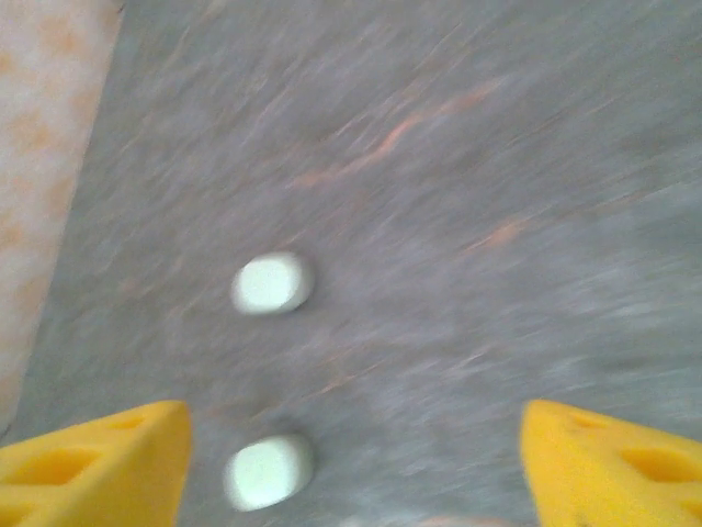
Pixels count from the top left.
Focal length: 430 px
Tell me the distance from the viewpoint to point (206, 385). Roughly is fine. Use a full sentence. The distance between the lens and point (206, 385) is 0.37 meters.
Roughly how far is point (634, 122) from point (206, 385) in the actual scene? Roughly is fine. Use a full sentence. A string stretched from point (634, 122) to point (206, 385) would measure 0.36 meters.
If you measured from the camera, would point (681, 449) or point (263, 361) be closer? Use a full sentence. Of point (263, 361) and point (681, 449), the one nearer the lens is point (681, 449).
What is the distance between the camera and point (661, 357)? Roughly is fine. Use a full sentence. Seen from the camera, point (661, 357) lies at a depth of 0.22 meters.
